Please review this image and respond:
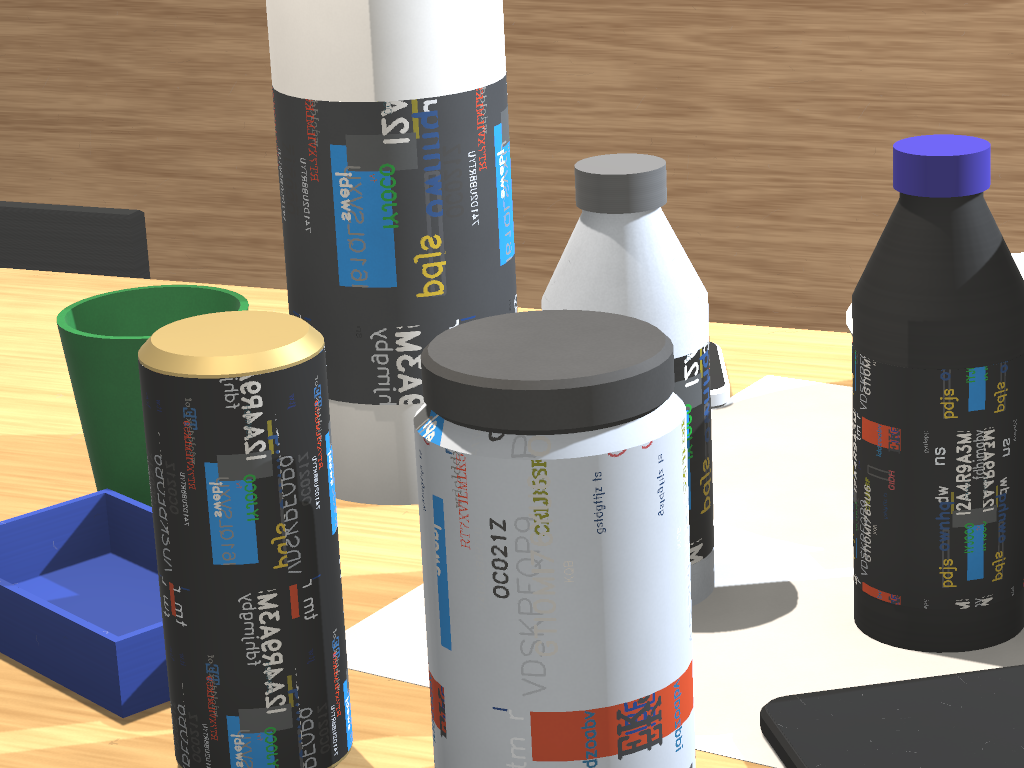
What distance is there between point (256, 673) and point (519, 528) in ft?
0.356

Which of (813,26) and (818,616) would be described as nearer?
(818,616)

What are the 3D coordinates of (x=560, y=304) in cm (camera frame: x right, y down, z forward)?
(1.6, -2.6, 85.1)

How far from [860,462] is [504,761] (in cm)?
18.9

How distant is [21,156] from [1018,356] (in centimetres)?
313.6

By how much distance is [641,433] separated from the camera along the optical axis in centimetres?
68.3

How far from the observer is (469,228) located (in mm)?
961

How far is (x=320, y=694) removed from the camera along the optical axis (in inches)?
29.75

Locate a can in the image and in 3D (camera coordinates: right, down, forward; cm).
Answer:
[247, 540], at (-7.4, 4.4, 73.2)

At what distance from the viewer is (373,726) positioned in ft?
2.626

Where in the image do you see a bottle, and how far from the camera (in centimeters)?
[939,412], 80.7 centimeters

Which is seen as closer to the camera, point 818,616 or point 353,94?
point 818,616

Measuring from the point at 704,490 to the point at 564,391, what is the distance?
8.29 inches

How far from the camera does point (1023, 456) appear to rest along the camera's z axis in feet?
2.711

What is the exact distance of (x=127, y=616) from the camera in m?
0.885

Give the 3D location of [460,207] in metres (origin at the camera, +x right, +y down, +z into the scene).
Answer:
(-0.019, -0.065, 0.956)

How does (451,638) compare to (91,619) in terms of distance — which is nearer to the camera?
(451,638)

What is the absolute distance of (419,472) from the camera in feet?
2.308

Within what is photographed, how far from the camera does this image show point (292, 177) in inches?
38.00
